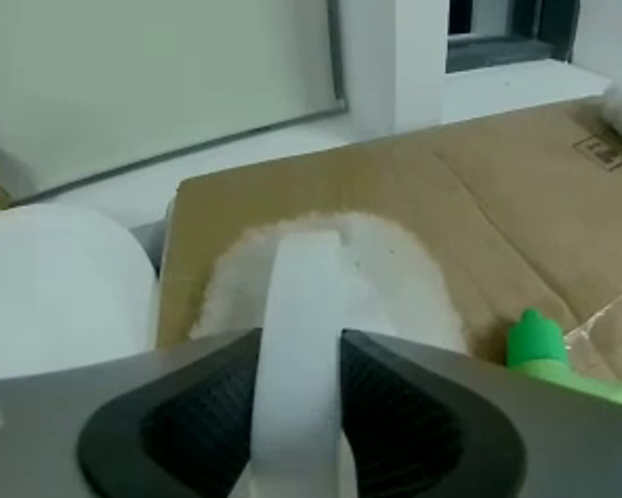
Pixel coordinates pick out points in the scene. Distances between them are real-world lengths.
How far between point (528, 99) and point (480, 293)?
2.223ft

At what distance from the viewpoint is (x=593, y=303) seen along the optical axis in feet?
0.568

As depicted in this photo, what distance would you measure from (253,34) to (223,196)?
0.360 metres

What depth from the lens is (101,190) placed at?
52.5 centimetres

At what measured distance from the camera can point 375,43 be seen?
0.401 m

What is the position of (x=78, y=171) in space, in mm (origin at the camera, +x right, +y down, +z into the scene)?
(-454, -134, 523)

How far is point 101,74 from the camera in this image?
0.421m

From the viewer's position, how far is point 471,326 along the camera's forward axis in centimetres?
18.2

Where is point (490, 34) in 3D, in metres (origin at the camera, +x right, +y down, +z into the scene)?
(0.671, -0.757, 0.896)

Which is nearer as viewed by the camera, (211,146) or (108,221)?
(108,221)

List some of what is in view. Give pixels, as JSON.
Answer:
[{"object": "white strap", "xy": [297, 351]}]

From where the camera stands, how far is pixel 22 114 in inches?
16.34

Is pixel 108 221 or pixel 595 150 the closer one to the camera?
pixel 595 150

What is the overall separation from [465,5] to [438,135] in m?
1.060

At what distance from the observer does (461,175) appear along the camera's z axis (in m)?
0.264

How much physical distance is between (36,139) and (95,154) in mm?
118

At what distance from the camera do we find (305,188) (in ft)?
0.891

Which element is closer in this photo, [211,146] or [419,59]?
[419,59]
